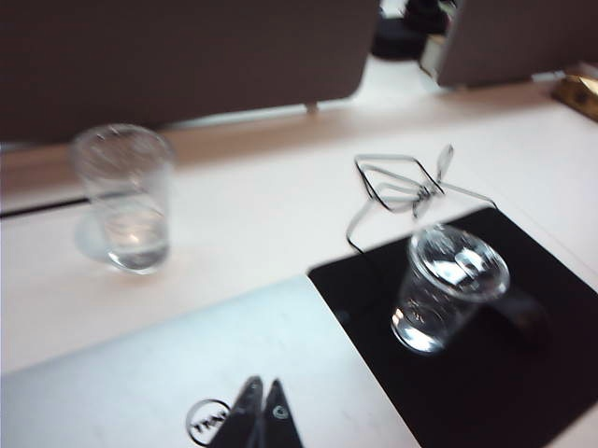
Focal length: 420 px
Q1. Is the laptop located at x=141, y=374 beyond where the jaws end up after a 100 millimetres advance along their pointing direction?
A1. Yes

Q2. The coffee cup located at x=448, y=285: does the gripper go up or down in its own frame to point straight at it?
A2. You'd move down.

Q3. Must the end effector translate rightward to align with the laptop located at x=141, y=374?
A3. No

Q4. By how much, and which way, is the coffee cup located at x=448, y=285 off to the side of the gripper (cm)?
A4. 13.7 centimetres right or so.

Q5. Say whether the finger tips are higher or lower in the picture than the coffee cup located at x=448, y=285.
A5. In the picture, the finger tips appear lower than the coffee cup located at x=448, y=285.

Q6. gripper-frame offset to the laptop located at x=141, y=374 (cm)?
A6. Go 14.6 centimetres left, 23.3 centimetres down and 21.2 centimetres forward.

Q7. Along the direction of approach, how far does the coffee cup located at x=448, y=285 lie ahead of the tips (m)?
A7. 0.250 metres along the approach axis.

